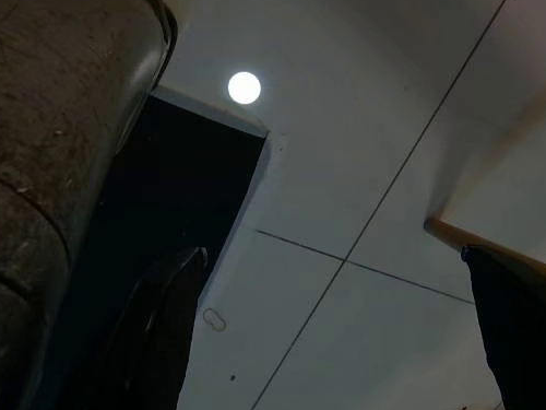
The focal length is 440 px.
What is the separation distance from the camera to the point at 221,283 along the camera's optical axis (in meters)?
0.63

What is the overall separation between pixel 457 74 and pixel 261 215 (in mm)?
308

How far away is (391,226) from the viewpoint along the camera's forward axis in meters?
0.63

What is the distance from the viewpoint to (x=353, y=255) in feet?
2.12

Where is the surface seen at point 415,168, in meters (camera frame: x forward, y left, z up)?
(0.594, -0.196, 0.050)

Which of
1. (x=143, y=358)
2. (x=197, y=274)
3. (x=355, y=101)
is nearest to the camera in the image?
(x=143, y=358)

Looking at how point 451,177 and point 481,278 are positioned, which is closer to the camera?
point 481,278

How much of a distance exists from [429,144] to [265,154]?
0.22 metres

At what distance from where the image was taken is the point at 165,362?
0.09 metres

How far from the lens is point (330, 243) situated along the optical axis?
633 mm

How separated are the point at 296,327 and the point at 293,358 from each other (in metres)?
0.06

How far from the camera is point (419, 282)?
677 mm

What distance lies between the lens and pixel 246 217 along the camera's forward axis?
23.33 inches

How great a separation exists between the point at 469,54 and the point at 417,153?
0.452 ft

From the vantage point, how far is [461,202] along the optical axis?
0.62 meters

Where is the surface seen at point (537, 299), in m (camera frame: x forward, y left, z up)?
(0.082, -0.051, -0.018)
